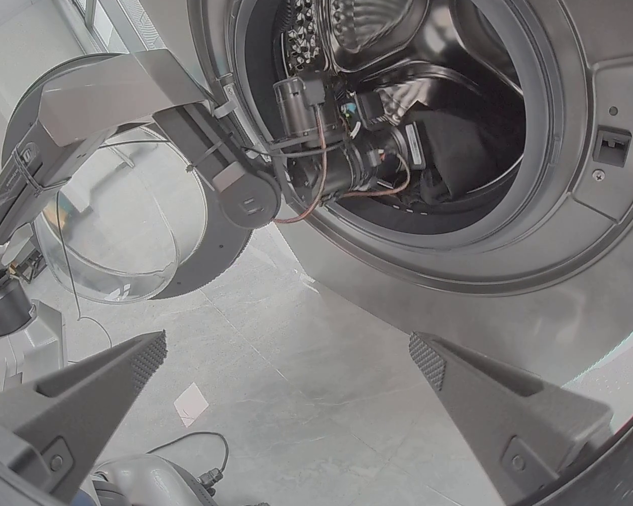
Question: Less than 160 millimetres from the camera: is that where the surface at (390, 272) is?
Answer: no

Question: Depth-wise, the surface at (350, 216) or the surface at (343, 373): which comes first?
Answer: the surface at (350, 216)

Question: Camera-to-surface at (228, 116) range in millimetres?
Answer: 312 millimetres

